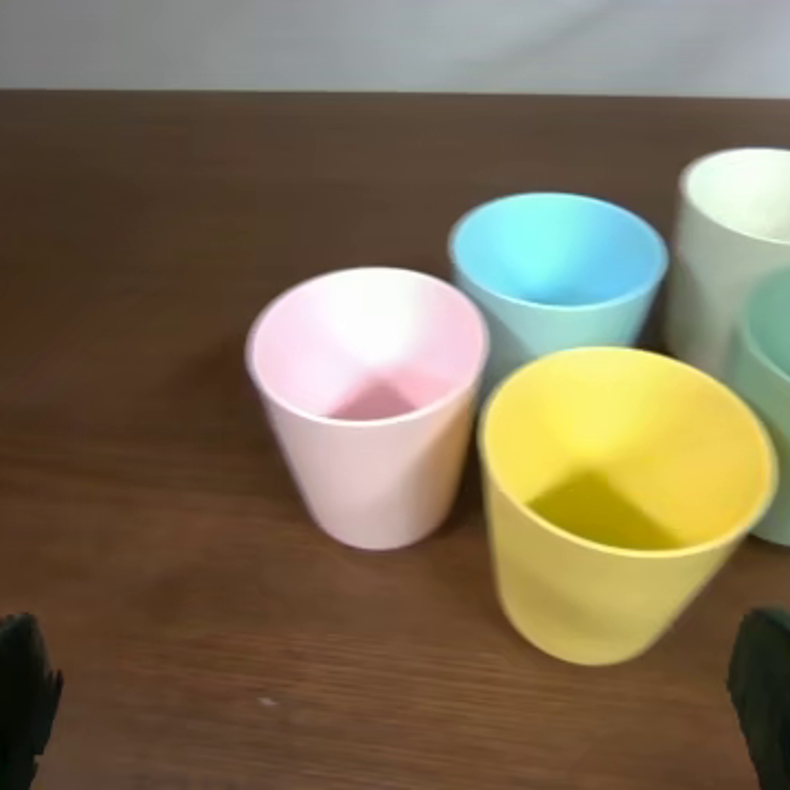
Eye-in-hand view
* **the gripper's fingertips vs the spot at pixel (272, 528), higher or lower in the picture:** lower
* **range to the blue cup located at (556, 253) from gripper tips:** 234 mm
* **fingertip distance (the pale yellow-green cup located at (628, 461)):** 164 mm
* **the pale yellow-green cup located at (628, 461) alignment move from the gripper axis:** right 77 mm, then down 53 mm
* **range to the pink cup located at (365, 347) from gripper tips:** 182 mm
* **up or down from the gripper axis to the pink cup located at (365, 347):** down
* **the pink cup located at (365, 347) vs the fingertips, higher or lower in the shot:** higher
